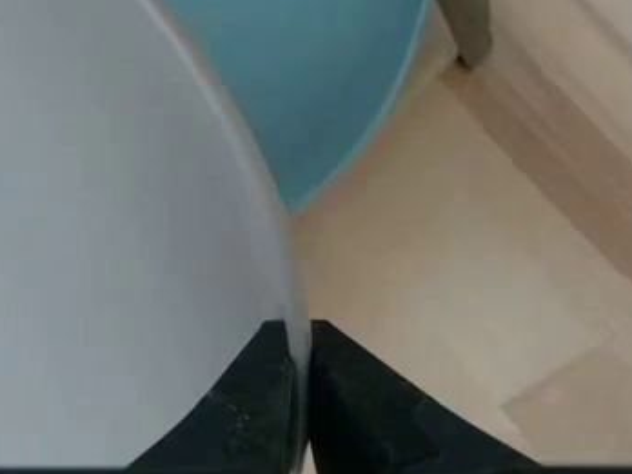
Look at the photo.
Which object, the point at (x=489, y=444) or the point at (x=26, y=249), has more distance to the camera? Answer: the point at (x=26, y=249)
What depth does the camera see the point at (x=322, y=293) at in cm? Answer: 25.6 cm
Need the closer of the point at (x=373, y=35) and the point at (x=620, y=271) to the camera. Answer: the point at (x=373, y=35)
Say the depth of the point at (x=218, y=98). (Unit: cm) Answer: 9.6 cm
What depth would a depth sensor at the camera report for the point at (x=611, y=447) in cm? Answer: 23.1 cm
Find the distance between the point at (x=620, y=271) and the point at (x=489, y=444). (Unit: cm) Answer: 17.9 cm
